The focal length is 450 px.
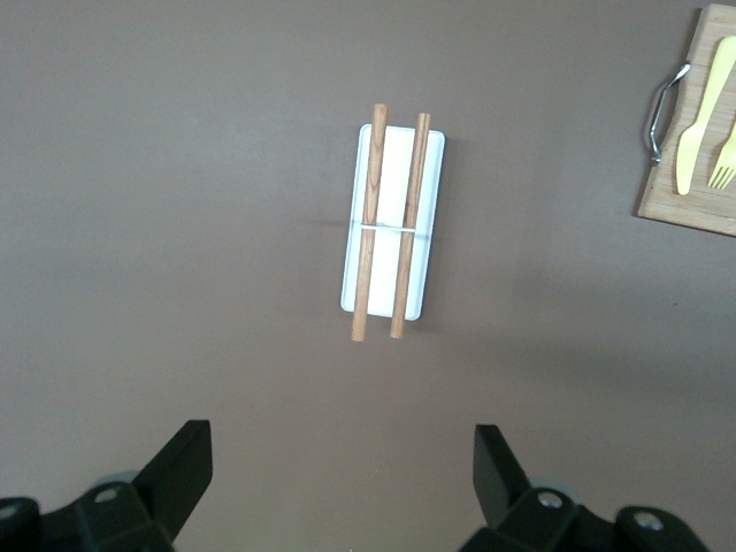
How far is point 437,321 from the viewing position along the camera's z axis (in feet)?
1.940

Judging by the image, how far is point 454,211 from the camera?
568mm

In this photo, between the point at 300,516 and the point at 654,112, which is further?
the point at 300,516

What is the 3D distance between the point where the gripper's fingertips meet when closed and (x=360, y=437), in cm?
49.0

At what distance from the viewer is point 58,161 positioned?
611mm

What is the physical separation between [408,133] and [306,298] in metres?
0.251

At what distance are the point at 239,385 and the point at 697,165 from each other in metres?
0.648

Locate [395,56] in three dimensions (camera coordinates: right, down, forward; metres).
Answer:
(0.029, -0.276, 0.547)

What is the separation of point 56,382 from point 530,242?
71.0 cm

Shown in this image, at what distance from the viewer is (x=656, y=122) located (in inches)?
20.63

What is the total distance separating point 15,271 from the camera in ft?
2.107

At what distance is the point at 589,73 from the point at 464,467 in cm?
53.3

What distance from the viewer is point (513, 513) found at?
10.2 cm

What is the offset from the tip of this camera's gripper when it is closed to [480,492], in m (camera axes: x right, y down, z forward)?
(0.045, 0.006, -0.021)

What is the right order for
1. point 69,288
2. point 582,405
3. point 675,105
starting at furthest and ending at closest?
point 69,288 > point 582,405 > point 675,105

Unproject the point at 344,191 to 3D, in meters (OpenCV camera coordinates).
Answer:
(-0.035, -0.116, 0.578)

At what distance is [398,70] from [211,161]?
0.270m

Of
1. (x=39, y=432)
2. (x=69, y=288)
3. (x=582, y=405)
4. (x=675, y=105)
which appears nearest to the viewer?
(x=675, y=105)

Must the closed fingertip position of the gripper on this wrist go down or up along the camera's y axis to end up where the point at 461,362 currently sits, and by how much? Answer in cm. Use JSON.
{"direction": "down", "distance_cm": 4.7}

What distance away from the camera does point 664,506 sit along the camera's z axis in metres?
0.597

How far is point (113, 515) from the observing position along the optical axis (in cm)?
9.8

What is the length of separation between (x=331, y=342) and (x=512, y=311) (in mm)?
244

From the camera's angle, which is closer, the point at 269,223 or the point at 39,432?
the point at 269,223

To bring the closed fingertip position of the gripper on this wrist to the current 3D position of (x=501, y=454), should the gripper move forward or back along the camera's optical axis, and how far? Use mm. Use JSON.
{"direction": "back", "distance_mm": 37}

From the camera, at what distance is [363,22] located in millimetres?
545

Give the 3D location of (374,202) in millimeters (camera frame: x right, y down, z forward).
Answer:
(3, -78, 446)

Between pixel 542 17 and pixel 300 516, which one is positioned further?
pixel 300 516
